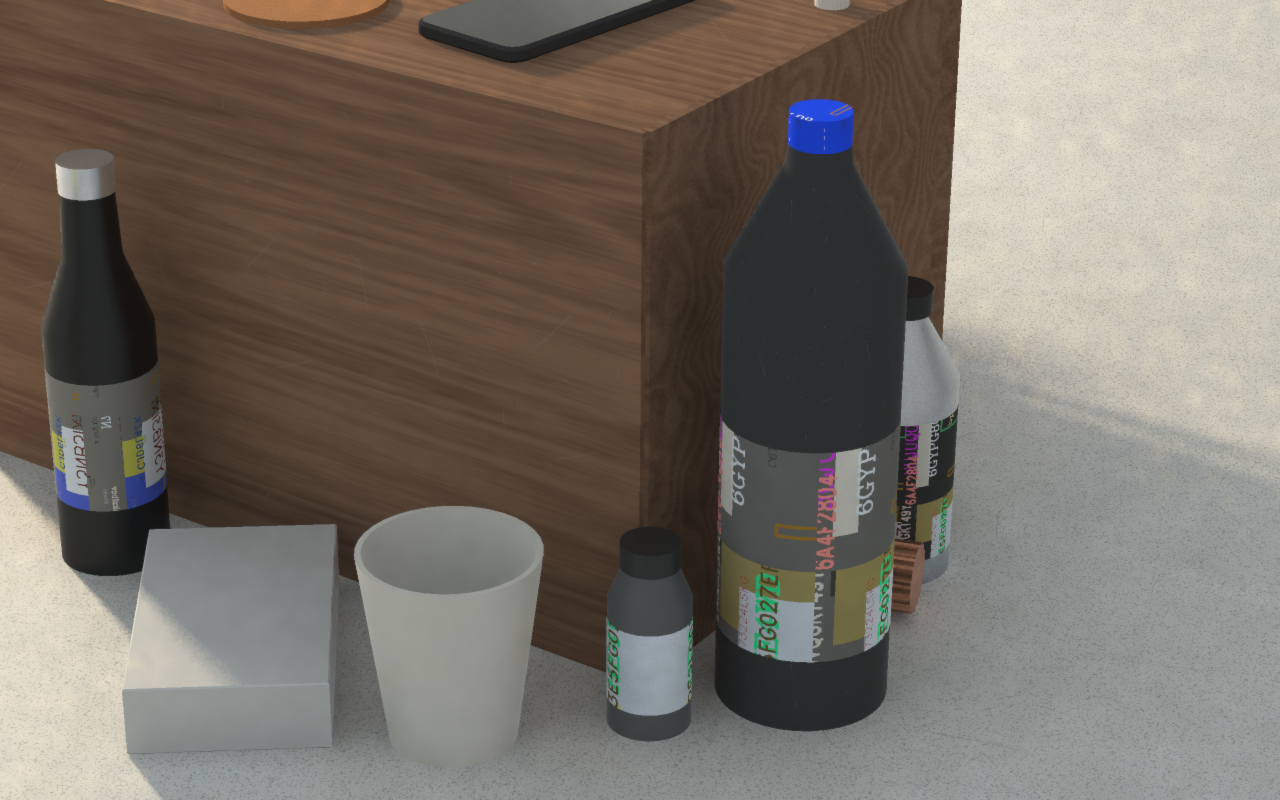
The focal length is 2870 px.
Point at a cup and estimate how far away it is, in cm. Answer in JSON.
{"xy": [450, 639], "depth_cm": 135.1}
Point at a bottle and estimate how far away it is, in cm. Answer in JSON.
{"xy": [101, 381], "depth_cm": 151.1}
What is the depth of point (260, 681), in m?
1.395
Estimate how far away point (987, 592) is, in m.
1.553
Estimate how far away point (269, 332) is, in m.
1.527
